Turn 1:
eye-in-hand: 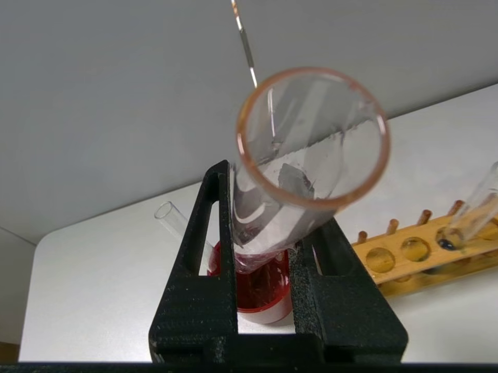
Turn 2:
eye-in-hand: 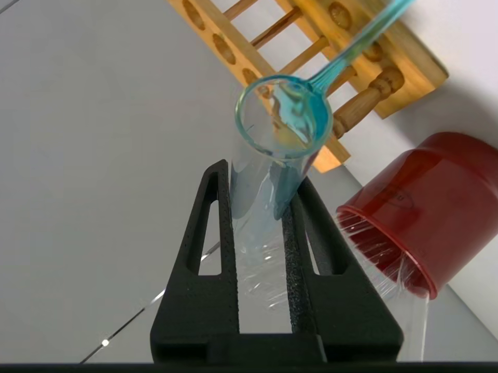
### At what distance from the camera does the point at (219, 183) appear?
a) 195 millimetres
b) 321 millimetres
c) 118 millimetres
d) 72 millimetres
c

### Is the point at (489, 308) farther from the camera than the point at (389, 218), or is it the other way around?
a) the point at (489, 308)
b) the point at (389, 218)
a

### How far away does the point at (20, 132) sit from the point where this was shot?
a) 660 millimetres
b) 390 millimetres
b

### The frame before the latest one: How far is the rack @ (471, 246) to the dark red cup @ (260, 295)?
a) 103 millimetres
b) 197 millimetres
b

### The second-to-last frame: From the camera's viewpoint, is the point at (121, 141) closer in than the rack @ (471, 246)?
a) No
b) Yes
a

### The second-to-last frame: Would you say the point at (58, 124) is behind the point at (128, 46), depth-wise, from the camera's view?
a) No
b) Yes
b

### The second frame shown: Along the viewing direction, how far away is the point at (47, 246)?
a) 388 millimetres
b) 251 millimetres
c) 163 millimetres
a

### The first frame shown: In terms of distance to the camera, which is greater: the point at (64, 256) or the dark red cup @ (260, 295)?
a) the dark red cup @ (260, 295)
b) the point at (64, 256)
b

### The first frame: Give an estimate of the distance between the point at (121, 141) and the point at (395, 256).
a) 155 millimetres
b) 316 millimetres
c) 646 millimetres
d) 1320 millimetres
b

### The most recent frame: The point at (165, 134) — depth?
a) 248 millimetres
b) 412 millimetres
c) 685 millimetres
b

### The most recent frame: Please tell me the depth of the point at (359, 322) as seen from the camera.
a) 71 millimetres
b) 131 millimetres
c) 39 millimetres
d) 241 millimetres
a

